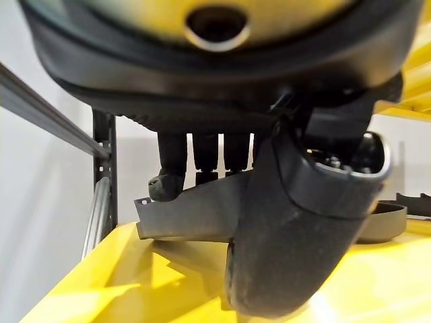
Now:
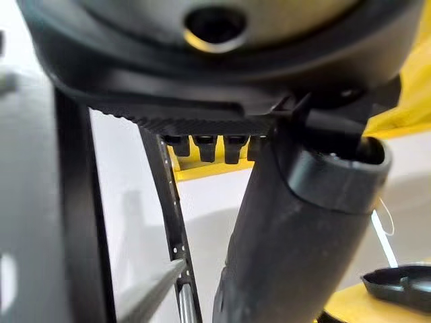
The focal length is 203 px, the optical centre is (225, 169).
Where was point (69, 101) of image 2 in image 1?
moved
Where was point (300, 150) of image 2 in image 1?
on the gripper
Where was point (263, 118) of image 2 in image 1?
on the gripper
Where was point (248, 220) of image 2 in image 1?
on the gripper
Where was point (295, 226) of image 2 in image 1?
on the gripper
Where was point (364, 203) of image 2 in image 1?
on the gripper
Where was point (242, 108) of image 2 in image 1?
on the gripper
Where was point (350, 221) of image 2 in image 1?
on the gripper
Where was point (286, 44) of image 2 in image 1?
on the gripper
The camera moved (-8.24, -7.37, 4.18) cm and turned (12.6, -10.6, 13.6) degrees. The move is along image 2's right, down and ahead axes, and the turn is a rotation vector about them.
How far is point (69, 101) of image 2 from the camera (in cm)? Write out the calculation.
Same point in image 1: it moved, so can't triangulate
Depth by eye ≈ 6.1 cm
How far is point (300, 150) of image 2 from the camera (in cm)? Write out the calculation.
Same point in image 1: it moves with the camera, so can't triangulate
Depth by eye ≈ 6.0 cm
